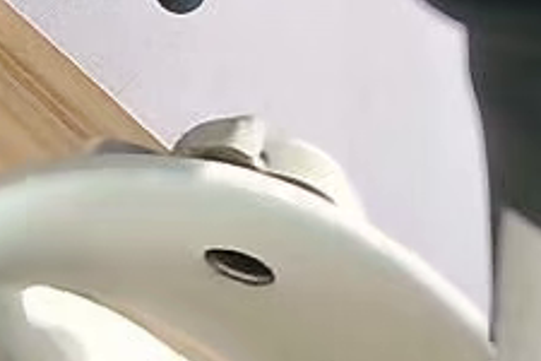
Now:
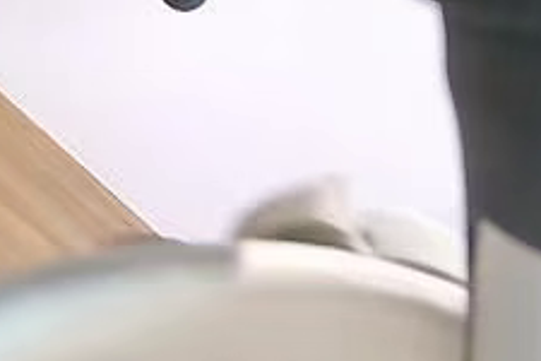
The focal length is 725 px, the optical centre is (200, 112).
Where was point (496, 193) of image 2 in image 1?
on the gripper
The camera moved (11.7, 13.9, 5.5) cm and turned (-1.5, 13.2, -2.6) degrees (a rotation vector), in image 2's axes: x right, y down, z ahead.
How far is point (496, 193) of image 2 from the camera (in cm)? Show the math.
Same point in image 1: it moves with the camera, so can't triangulate
Depth: about 6.1 cm
